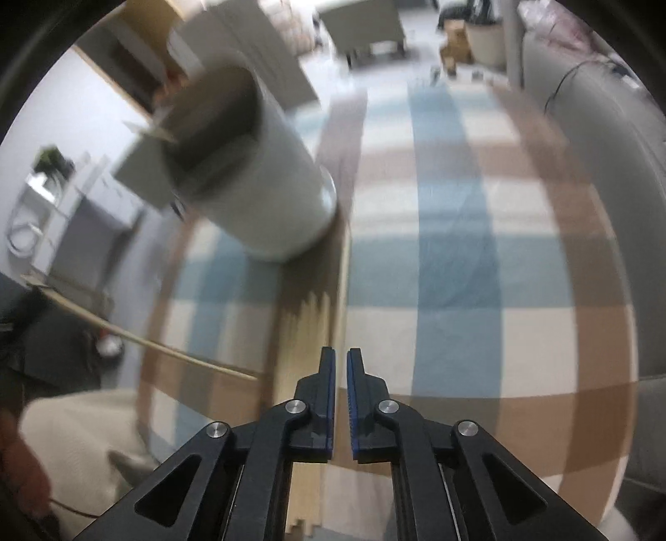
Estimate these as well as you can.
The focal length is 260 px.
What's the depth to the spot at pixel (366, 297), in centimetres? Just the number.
20.1
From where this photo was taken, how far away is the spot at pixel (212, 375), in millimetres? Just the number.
232
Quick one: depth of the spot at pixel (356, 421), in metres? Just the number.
0.078
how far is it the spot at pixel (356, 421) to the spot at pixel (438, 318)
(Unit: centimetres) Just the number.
11.9
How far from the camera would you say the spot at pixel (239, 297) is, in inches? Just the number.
10.0
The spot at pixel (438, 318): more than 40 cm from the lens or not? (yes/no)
No.
